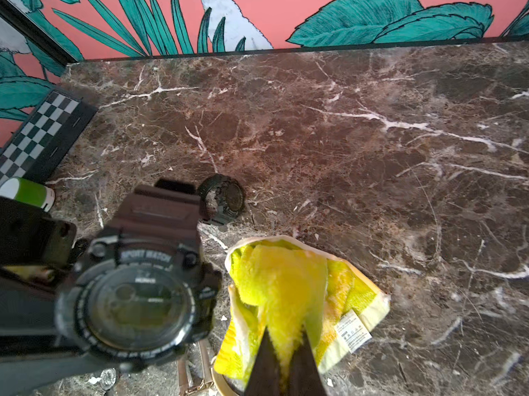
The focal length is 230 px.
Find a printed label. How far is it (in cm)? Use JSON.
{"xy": [350, 328], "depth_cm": 27.1}
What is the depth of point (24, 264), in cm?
11.4
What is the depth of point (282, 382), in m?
0.066
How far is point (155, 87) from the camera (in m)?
0.512
